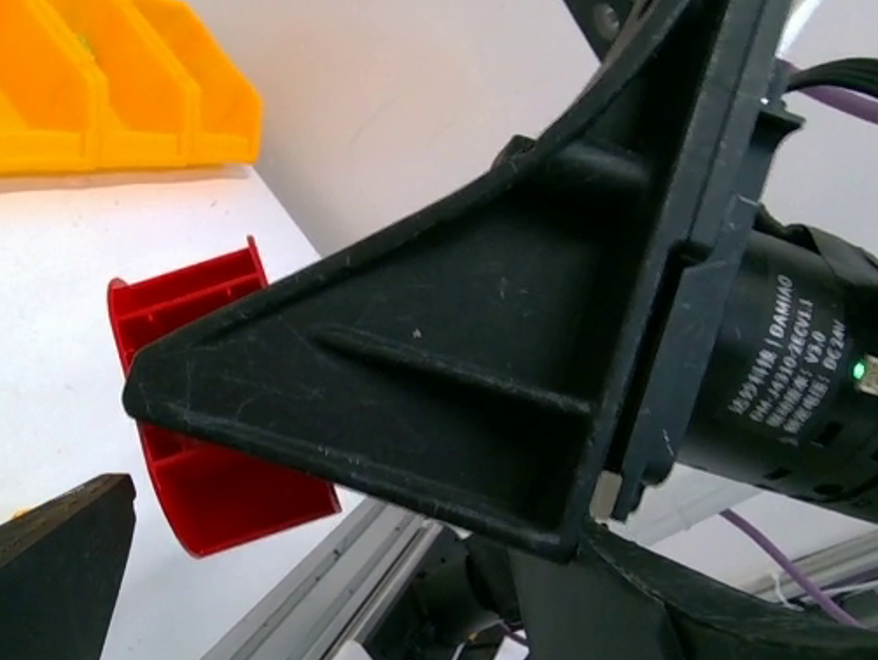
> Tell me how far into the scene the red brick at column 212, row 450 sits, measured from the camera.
12.4cm.
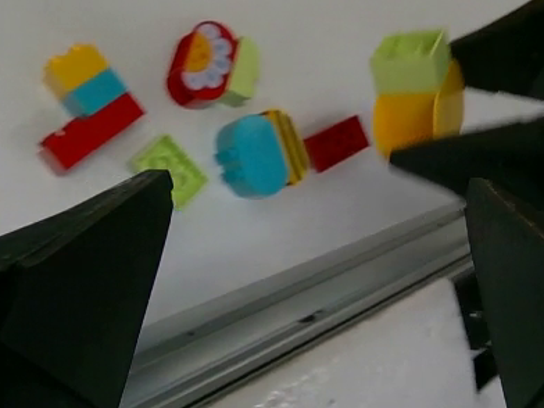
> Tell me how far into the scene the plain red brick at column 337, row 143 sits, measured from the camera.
47.3cm.
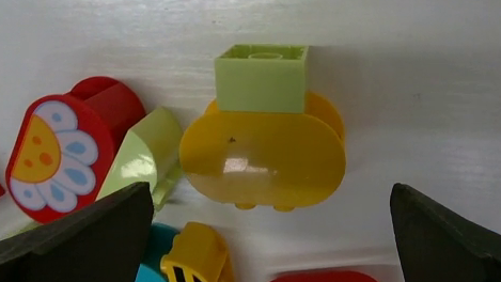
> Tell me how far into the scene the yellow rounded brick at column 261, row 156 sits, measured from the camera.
15.6cm.
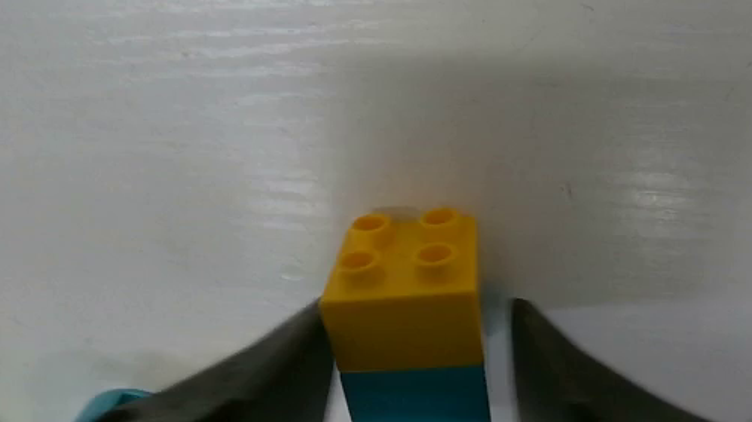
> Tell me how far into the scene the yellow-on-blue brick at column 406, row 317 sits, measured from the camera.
11.6cm.
